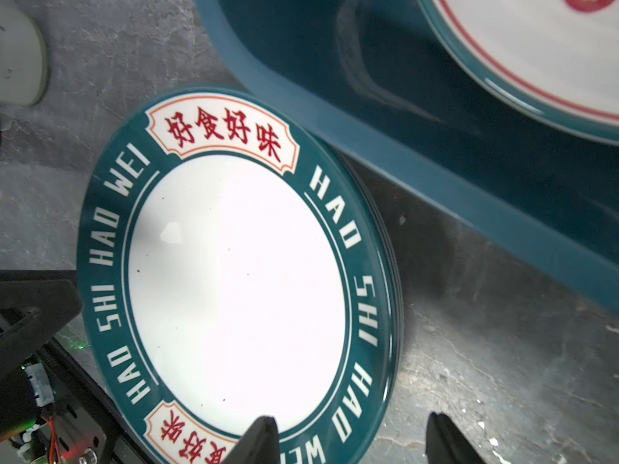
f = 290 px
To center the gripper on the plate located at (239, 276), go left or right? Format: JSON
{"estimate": "left"}
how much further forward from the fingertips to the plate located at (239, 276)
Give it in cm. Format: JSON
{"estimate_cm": 8.5}
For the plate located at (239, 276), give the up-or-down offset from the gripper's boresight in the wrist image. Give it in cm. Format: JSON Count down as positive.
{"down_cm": -0.5}
